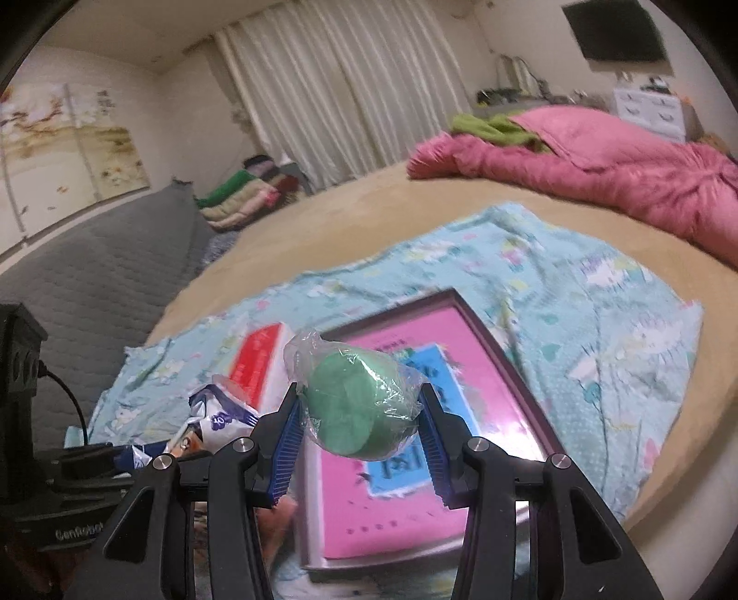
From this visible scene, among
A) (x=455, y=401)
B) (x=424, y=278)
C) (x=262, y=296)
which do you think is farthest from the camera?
(x=262, y=296)

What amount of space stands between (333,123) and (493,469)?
3.00 m

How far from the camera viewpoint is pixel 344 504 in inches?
8.85

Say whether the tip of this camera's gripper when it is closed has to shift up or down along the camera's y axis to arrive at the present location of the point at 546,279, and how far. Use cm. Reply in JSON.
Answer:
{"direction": "up", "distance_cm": 8.8}

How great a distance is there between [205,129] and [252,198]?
4.603 ft

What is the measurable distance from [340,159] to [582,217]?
8.521ft

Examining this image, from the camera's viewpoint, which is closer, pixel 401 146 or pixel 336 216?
pixel 336 216

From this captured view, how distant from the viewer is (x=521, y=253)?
0.43 meters

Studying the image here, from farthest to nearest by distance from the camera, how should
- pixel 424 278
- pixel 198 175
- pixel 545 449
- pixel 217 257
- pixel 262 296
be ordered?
pixel 198 175
pixel 217 257
pixel 262 296
pixel 424 278
pixel 545 449

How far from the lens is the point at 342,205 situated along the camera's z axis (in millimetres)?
1187

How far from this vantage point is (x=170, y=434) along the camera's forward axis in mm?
397

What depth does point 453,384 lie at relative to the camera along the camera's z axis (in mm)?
295

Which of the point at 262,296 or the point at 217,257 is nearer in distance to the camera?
the point at 262,296

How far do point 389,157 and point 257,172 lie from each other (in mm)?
1352

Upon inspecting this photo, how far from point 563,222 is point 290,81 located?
111.58 inches

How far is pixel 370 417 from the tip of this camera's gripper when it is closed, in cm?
3.9

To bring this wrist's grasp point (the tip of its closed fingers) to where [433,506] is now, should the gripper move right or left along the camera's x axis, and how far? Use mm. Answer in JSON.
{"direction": "right", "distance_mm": 58}

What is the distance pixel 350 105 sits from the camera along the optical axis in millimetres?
2251

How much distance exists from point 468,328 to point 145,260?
135.7 centimetres

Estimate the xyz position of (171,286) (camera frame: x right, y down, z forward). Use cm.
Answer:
(-92.0, -14.2, 113.8)

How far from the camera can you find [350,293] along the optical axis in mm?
548

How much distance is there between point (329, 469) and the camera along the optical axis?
0.26 meters

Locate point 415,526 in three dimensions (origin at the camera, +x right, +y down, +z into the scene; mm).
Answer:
(43, 176, 188)

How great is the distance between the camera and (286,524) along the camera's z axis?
0.19 metres

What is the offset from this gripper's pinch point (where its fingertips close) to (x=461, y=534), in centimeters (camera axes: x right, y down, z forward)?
(7.7, 13.8, 3.9)

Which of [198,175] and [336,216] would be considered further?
[198,175]

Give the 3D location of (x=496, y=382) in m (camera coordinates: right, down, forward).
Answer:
(0.140, 0.070, 0.274)
